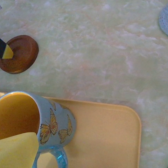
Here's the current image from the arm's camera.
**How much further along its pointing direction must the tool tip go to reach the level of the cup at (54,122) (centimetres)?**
Around 7.8cm forward.

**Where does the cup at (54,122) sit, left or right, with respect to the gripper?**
Left, no doubt.

